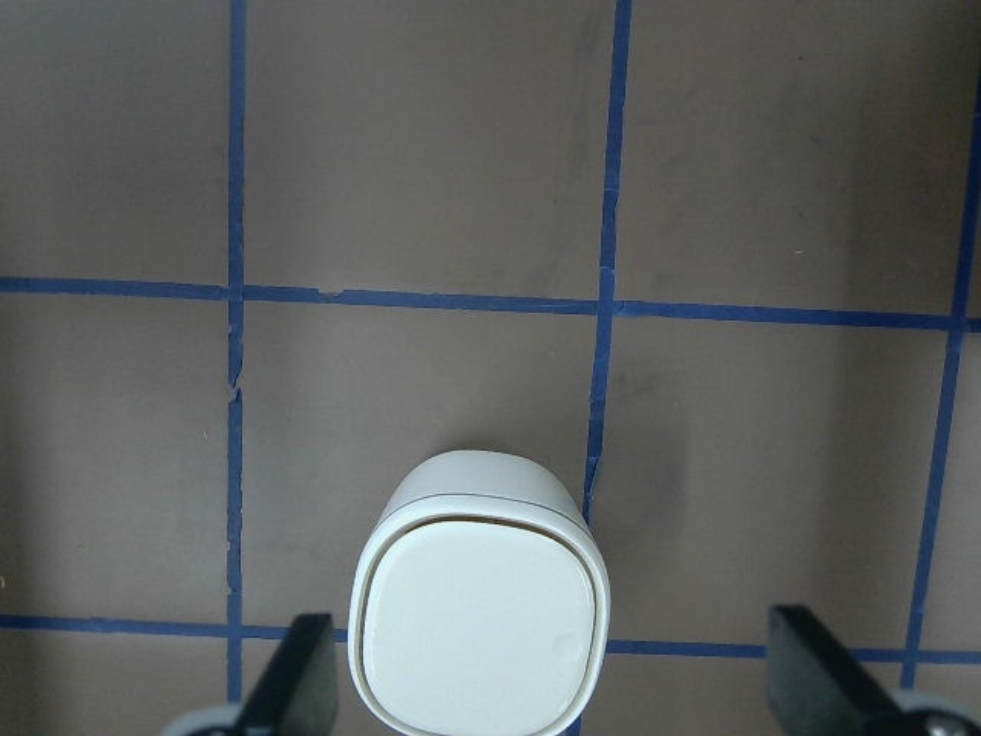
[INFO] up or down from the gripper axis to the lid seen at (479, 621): down
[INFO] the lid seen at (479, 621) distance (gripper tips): 20.3 cm
